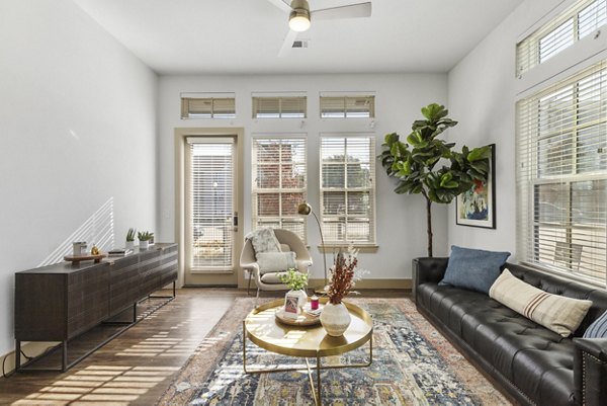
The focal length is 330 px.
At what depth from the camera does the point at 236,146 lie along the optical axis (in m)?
5.23

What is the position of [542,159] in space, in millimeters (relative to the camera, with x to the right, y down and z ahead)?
(2246, -408, 3088)

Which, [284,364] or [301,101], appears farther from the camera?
[301,101]

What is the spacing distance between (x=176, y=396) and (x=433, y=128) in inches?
150

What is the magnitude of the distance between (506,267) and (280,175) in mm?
3186

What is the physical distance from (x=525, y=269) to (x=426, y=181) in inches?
58.4

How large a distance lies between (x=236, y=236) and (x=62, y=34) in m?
3.21

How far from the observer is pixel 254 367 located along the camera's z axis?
8.48 feet

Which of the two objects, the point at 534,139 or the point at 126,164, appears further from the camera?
the point at 126,164

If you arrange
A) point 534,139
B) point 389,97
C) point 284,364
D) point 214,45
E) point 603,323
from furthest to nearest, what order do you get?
1. point 389,97
2. point 214,45
3. point 534,139
4. point 284,364
5. point 603,323

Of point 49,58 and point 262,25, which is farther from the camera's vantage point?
point 262,25

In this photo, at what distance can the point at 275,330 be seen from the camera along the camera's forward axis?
91.0 inches

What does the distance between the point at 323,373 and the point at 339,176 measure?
10.3 feet

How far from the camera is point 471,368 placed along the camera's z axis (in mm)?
2572

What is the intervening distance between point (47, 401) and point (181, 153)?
361 cm

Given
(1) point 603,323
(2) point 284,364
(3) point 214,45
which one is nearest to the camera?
(1) point 603,323

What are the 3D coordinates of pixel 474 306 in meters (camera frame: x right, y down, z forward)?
(1.47, 0.89, 2.83)

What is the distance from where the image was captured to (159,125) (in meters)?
5.16

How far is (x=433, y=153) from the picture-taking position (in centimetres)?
405

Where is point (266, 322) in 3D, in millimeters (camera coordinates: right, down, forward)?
(-275, 890, 2453)

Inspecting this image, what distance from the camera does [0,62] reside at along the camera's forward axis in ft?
8.13

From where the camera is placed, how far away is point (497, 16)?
3594 millimetres

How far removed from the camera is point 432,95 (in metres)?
5.09
